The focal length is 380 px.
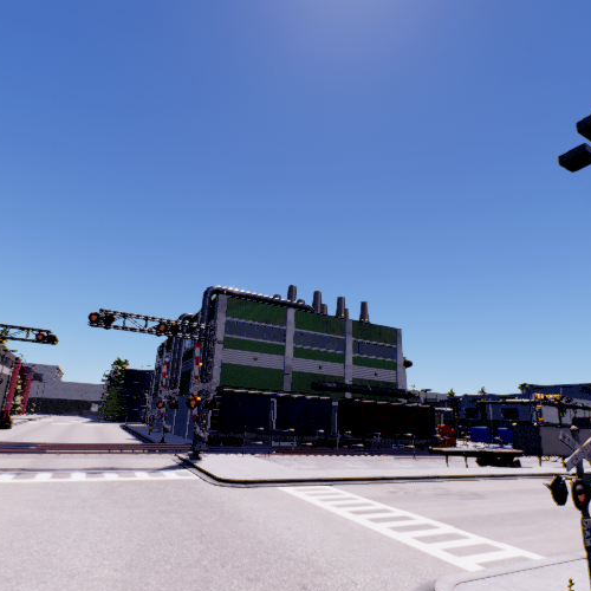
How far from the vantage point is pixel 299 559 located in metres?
8.28

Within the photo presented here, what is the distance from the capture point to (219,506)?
500 inches

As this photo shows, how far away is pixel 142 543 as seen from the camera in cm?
869

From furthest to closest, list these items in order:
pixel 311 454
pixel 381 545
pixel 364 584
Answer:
1. pixel 311 454
2. pixel 381 545
3. pixel 364 584

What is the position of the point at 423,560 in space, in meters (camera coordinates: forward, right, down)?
(8.70, 3.06, 6.41)

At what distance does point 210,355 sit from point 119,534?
17489 mm

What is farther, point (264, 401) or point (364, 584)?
point (264, 401)

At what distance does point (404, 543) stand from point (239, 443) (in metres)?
23.9

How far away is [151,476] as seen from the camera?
57.9 ft

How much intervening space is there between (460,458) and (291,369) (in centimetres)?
1891

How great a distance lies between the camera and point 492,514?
1395cm

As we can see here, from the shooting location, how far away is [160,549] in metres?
8.39

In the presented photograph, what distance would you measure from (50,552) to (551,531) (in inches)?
575

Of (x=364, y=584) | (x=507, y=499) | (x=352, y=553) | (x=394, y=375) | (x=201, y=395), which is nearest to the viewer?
(x=364, y=584)

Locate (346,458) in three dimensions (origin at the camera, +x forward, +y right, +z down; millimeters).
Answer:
(30599, 4227, 13689)

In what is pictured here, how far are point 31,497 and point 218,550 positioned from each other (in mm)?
8378

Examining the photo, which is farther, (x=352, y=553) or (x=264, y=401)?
(x=264, y=401)

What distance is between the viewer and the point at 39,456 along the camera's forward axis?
21.4 m

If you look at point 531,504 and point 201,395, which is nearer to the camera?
point 531,504

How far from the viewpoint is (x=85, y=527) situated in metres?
9.56

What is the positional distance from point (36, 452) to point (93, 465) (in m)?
4.65

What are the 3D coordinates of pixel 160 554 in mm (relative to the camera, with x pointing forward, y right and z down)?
(8030, -3061, 5892)

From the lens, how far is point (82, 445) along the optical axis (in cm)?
2828
